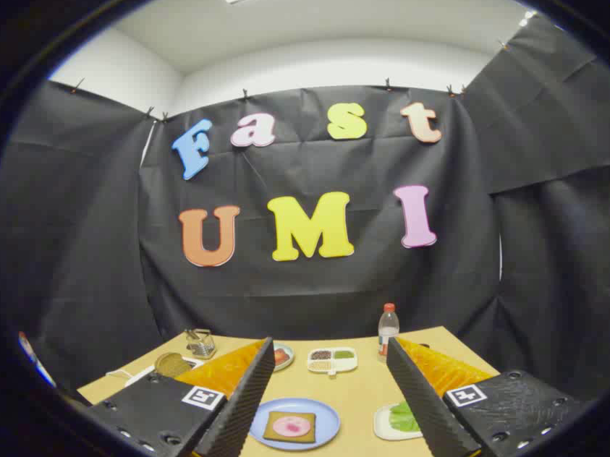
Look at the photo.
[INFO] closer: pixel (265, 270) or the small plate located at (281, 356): small plate located at (281, 356)
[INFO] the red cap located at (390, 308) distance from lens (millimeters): 586
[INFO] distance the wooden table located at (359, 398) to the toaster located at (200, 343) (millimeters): 551
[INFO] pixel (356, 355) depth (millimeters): 649
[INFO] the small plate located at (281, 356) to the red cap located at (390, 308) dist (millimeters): 412
